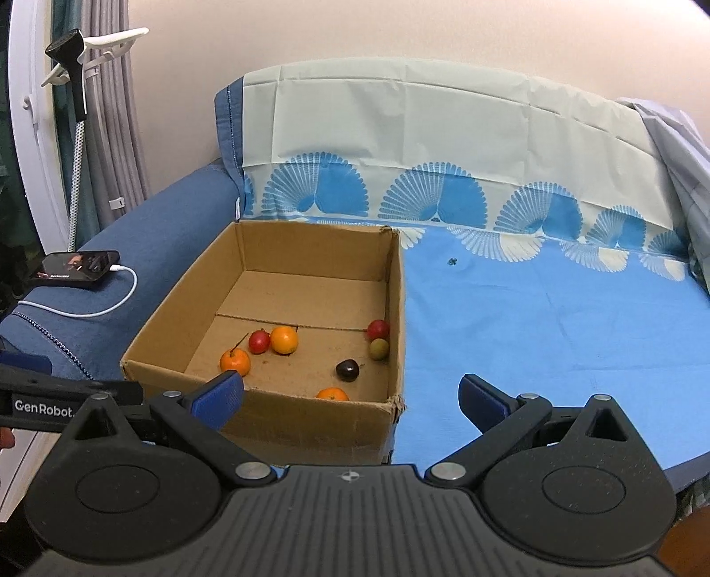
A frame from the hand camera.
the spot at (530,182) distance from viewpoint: 73.7 cm
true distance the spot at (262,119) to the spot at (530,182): 70.1 cm
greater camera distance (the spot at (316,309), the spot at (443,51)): The spot at (443,51)
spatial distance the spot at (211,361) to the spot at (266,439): 16.8 cm
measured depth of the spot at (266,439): 30.6 cm
